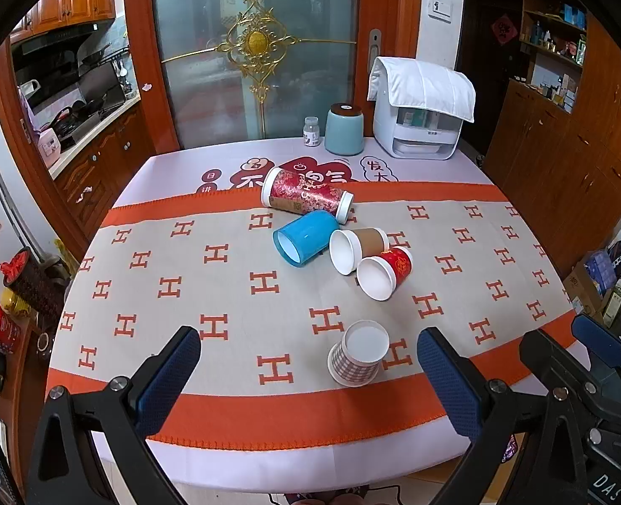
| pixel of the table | (181, 274) |
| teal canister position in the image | (344, 130) |
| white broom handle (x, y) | white broom handle not visible |
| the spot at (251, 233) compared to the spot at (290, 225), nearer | the spot at (290, 225) |
